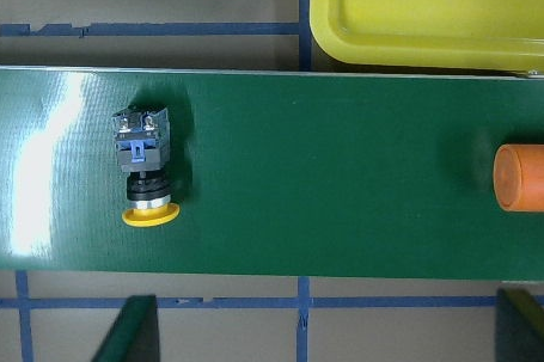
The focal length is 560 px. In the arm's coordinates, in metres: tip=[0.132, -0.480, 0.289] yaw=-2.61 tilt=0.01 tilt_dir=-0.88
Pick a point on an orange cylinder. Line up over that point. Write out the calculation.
Orange cylinder: pixel (538, 178)
Going straight down, the gripper lands at: (300, 152)
Offset right in the picture ≈ 0.155 m
Offset up in the picture ≈ -0.017 m
Picture right, in the arm's axes = (cos(yaw), sin(yaw)) = (cos(-2.61), sin(-2.61)) = (-0.862, -0.507)
Picture up, in the arm's axes = (-sin(yaw), cos(yaw)) = (0.507, -0.862)
Move = offset right * picture right + offset up * picture up = 0.155 * (-0.862, -0.507) + (-0.017) * (0.507, -0.862) = (-0.142, -0.064) m
Goal = tip + move = (0.132, -0.480) + (-0.142, -0.064) = (-0.010, -0.544) m
Length of the move = sqrt((-0.142)^2 + (-0.064)^2) = 0.156 m
Lined up already (within 0.02 m)? 0.156 >= 0.02, so no
